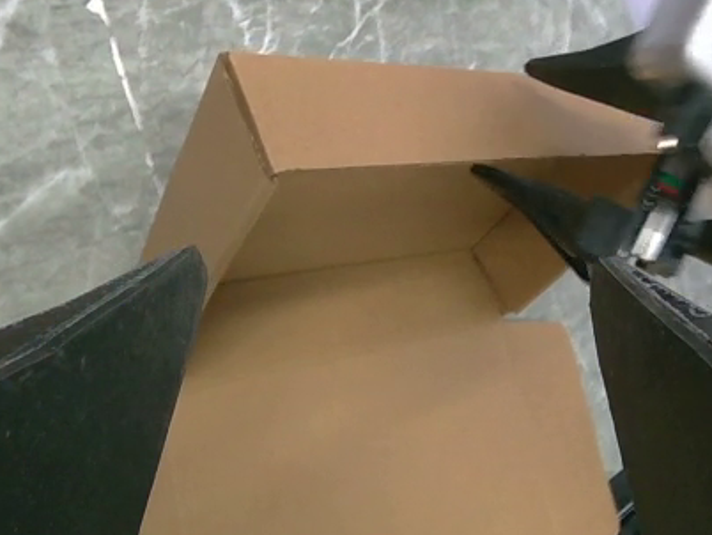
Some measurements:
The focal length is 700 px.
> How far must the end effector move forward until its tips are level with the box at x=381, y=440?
Estimated 65 millimetres.
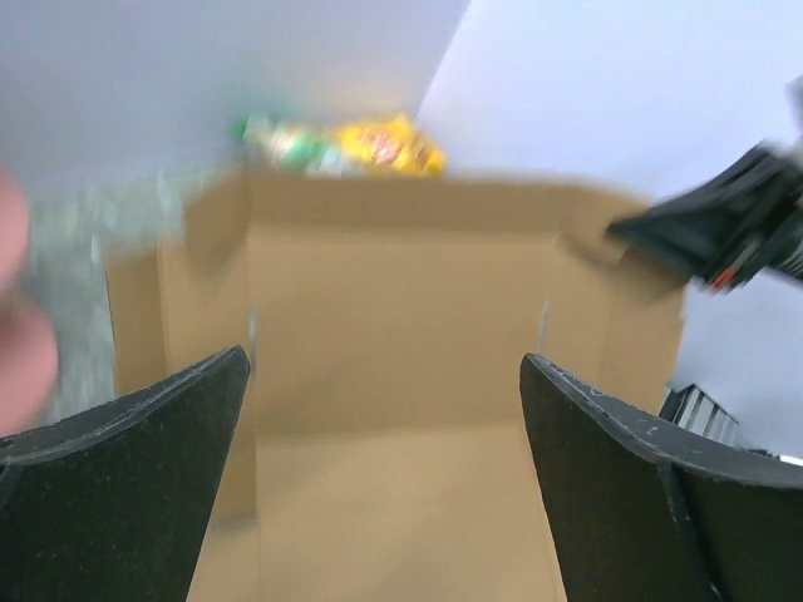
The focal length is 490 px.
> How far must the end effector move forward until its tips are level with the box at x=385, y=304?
Estimated 182 millimetres.
